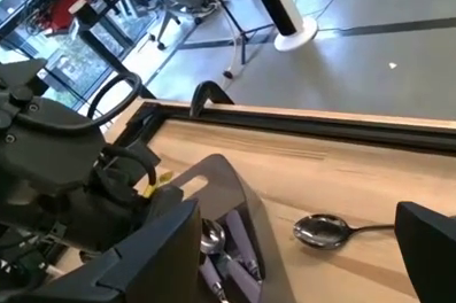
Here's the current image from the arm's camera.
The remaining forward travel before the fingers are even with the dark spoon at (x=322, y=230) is 22.0 cm.
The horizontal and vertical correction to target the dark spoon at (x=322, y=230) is 3.8 cm to the right and 14.6 cm down.
